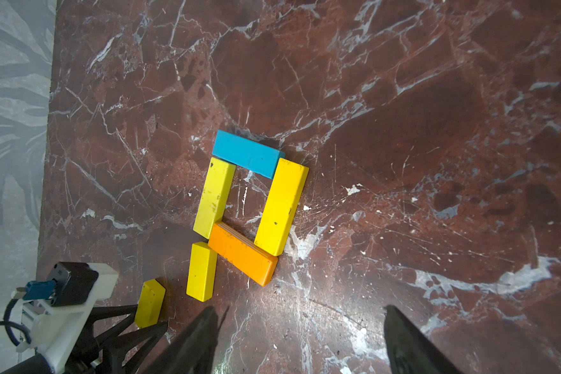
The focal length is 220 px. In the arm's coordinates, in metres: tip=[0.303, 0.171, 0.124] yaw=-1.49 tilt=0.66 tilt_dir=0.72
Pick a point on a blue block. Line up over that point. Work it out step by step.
Blue block: pixel (239, 150)
Going straight down, the gripper lands at: (353, 257)
Offset right in the image: about -0.123 m
Offset up in the image: about 0.103 m
Image right, in the arm's axes = (cos(yaw), sin(yaw)) = (cos(-1.49), sin(-1.49)) = (0.081, -0.997)
Image up, in the arm's axes = (-sin(yaw), cos(yaw)) = (0.997, 0.081)
Move = offset right * image right + offset up * image up = -0.123 * (0.081, -0.997) + 0.103 * (0.997, 0.081) = (0.093, 0.131) m
Target = tip + move = (0.303, 0.171) + (0.093, 0.131) = (0.396, 0.302) m
Length of the move = sqrt(0.093^2 + 0.131^2) = 0.161 m
Lined up before moving (within 0.02 m)? 0.161 >= 0.02, so no
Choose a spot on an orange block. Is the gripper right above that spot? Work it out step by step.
Orange block: pixel (228, 242)
Going straight down, the gripper lands at: (353, 257)
Offset right in the image: about -0.138 m
Offset up in the image: about 0.006 m
Image right, in the arm's axes = (cos(yaw), sin(yaw)) = (cos(-1.49), sin(-1.49)) = (0.081, -0.997)
Image up, in the arm's axes = (-sin(yaw), cos(yaw)) = (0.997, 0.081)
Move = offset right * image right + offset up * image up = -0.138 * (0.081, -0.997) + 0.006 * (0.997, 0.081) = (-0.005, 0.138) m
Target = tip + move = (0.303, 0.171) + (-0.005, 0.138) = (0.298, 0.309) m
Length of the move = sqrt((-0.005)^2 + 0.138^2) = 0.138 m
Lined up (within 0.02 m)? 0.138 >= 0.02, so no
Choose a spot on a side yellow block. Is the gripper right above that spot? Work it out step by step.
Side yellow block: pixel (202, 265)
Going straight down, the gripper lands at: (353, 257)
Offset right in the image: about -0.176 m
Offset up in the image: about -0.023 m
Image right, in the arm's axes = (cos(yaw), sin(yaw)) = (cos(-1.49), sin(-1.49)) = (0.081, -0.997)
Image up, in the arm's axes = (-sin(yaw), cos(yaw)) = (0.997, 0.081)
Move = offset right * image right + offset up * image up = -0.176 * (0.081, -0.997) + (-0.023) * (0.997, 0.081) = (-0.037, 0.174) m
Target = tip + move = (0.303, 0.171) + (-0.037, 0.174) = (0.266, 0.345) m
Length of the move = sqrt((-0.037)^2 + 0.174^2) = 0.178 m
Lined up (within 0.02 m)? 0.178 >= 0.02, so no
